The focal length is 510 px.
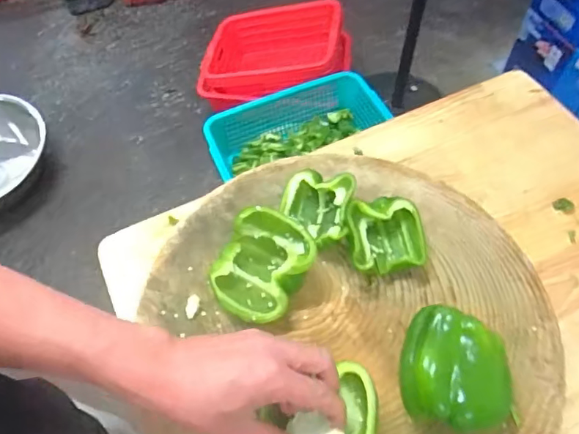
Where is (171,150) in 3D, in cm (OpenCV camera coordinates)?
(-42.7, -24.1, 182.1)

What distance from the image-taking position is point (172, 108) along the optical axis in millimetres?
1922

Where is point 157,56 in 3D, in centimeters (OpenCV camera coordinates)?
(-55.4, -67.2, 210.9)

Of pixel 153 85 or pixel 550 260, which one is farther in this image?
pixel 153 85

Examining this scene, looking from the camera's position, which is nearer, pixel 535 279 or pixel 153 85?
pixel 535 279

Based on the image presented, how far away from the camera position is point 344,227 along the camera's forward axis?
52.2cm

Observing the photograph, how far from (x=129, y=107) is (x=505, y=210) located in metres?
1.591

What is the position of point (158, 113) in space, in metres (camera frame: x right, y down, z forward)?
(-0.497, -0.393, 1.914)

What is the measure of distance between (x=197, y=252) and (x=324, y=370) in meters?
0.216

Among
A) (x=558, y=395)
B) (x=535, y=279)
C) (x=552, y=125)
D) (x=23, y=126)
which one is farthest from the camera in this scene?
(x=23, y=126)

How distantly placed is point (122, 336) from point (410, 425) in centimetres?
27.1

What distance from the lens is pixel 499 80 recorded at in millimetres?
891

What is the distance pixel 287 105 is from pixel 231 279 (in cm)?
74.7

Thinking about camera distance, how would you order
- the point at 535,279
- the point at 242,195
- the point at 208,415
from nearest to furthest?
the point at 208,415, the point at 535,279, the point at 242,195

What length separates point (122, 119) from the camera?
1.932 meters

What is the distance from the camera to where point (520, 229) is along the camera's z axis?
73.6 centimetres

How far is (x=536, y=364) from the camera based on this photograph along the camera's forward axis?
0.482 m

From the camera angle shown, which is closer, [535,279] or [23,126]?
[535,279]

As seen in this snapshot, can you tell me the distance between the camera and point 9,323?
1.138 feet

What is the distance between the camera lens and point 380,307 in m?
0.527

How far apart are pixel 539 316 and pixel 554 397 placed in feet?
0.256

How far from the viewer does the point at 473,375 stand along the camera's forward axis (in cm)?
41.9

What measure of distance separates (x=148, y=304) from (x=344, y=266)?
0.211 meters
